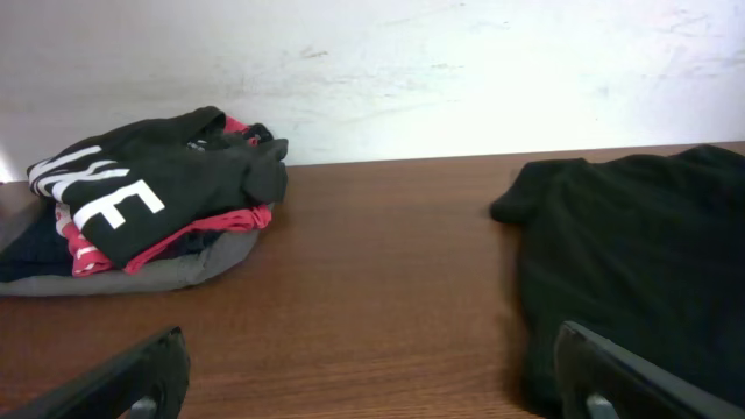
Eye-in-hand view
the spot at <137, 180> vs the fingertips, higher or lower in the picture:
higher
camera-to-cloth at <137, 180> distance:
351 millimeters
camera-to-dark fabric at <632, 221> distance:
428 millimeters
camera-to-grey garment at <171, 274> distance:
351 millimeters
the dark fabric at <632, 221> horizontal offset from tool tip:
295 millimeters right
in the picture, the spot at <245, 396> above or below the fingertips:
below
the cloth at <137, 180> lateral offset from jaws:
221 millimeters left
